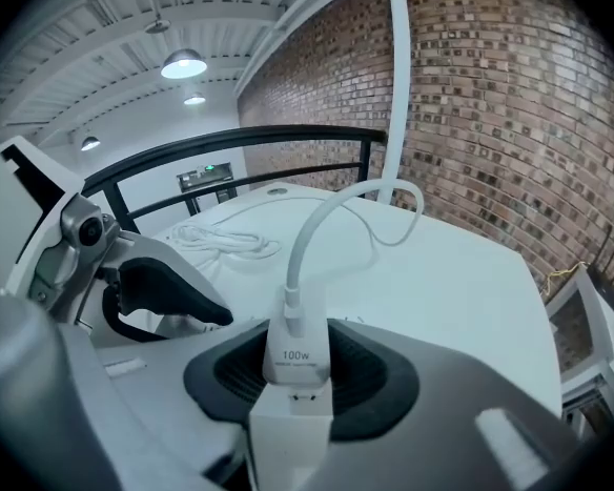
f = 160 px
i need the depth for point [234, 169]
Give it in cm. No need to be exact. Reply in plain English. The camera sees point [234, 169] at a depth of 466 cm.
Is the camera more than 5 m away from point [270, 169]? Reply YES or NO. NO.
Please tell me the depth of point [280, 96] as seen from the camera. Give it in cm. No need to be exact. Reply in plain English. Point [280, 96] has a depth from the camera of 173 cm.
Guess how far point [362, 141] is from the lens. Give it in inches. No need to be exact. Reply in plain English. In this image, the depth of point [362, 141] is roughly 35 in.
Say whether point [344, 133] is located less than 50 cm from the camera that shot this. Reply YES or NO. NO.
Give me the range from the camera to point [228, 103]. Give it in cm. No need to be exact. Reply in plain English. Along the camera's viewing axis, point [228, 103] is 341 cm out.
